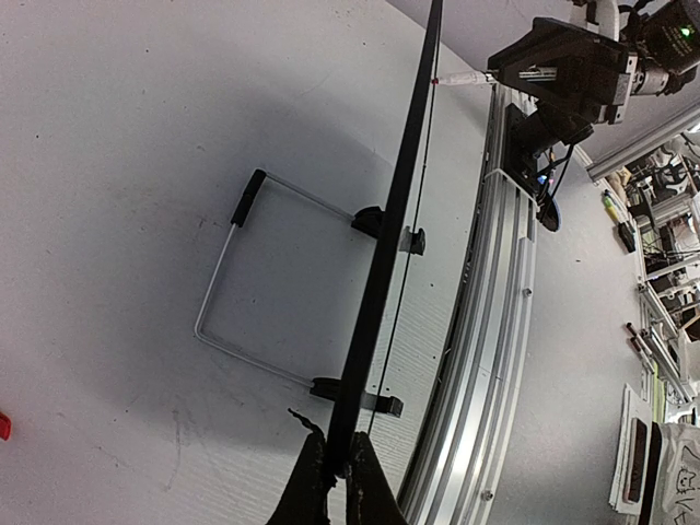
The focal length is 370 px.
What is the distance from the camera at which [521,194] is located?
49.9cm

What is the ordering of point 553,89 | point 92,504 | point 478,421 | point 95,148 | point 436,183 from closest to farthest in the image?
point 92,504 → point 553,89 → point 95,148 → point 478,421 → point 436,183

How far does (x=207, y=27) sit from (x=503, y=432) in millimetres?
551

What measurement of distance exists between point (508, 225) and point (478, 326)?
0.536 ft

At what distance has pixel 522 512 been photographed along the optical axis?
315 millimetres

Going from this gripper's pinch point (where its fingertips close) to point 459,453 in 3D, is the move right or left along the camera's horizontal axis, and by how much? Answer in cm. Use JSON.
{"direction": "right", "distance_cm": 11.0}

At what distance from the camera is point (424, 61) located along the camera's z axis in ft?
0.448

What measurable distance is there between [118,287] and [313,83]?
302mm

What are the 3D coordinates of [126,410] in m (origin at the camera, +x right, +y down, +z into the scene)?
(-0.144, 0.104, 0.207)

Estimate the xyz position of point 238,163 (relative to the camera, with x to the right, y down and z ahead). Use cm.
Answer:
(-9.0, -8.1, 31.5)

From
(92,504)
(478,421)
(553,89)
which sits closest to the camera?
(92,504)

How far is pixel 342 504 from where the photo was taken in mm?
248

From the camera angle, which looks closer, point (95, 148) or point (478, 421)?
point (95, 148)

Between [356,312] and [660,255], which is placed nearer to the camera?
[356,312]

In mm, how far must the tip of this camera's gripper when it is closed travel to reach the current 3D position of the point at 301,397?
185

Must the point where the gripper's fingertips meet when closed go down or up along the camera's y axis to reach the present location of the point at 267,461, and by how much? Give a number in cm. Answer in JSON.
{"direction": "down", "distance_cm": 9.6}

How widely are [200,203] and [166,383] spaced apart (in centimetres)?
14.2

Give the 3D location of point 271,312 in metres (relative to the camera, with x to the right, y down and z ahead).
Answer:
(-0.053, 0.044, 0.282)

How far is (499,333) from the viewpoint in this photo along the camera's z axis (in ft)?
1.240

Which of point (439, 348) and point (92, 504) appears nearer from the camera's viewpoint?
point (92, 504)

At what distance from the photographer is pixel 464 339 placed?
35.5cm

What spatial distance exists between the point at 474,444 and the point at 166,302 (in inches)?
11.81

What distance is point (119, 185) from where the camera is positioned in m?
0.257

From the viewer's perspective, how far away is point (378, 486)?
0.067 meters

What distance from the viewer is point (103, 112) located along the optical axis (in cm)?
26.8

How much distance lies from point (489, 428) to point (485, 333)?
0.100 metres

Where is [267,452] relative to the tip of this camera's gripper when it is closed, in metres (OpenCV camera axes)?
(-0.053, 0.090, 0.147)
